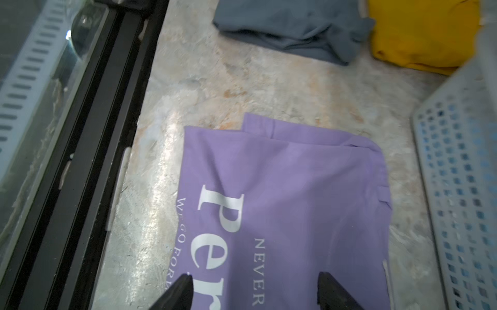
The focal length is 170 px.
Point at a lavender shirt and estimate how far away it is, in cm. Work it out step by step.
Location: (295, 188)
Edges: (176, 210), (391, 214)
Apparent span = sqrt((391 - 176)^2 + (214 - 210)^2) = 215 px
Actual span ≈ 24.0 cm
Distance from the camera = focal length * actual span / apparent span = 170 * 24.0 / 215 = 19.0 cm
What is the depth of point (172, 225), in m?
0.175
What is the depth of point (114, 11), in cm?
20.6
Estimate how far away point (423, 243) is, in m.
0.205
